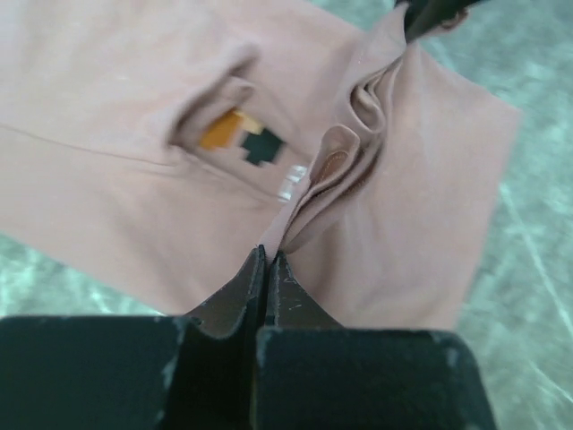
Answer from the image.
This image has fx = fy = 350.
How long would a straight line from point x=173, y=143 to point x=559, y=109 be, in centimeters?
That's roughly 29.8 centimeters.
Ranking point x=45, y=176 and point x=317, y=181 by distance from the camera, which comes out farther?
Point x=45, y=176, it's more distant.
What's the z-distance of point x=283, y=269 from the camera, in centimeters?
That's 12.0 centimeters.
